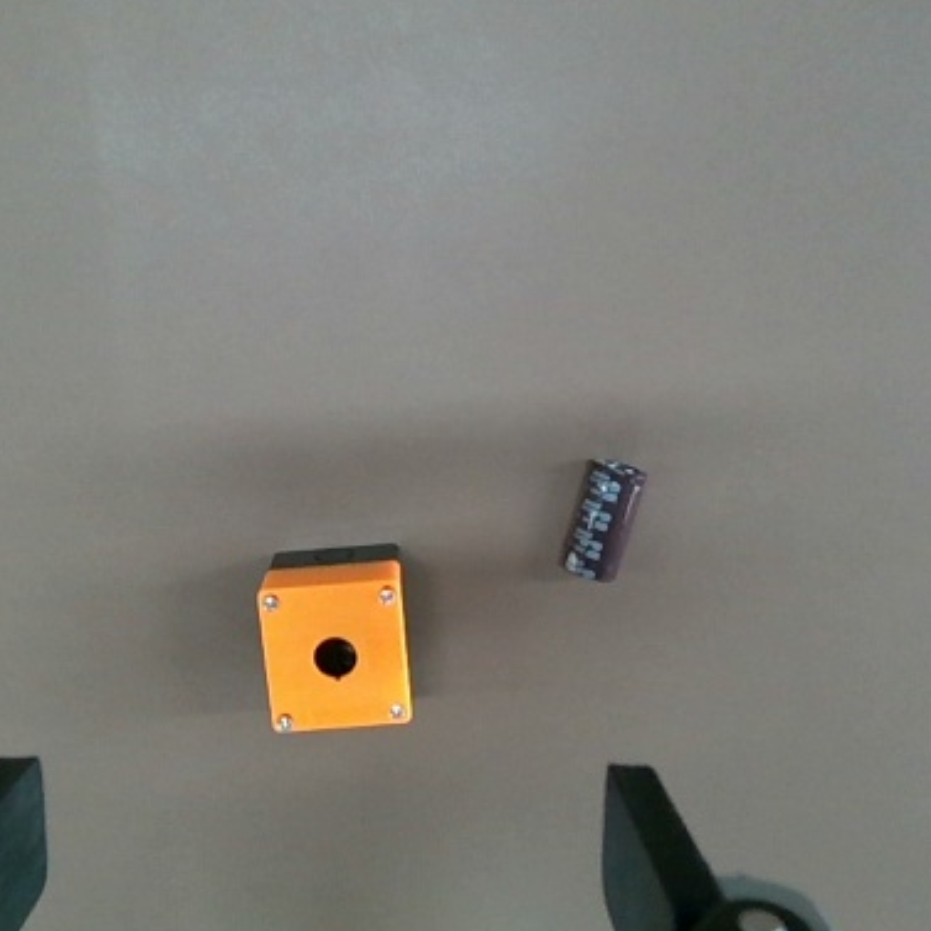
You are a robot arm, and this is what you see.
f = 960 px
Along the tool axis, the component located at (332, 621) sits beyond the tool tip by 31 cm.
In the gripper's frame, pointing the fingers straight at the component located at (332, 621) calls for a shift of 2 cm to the left and 7 cm down.
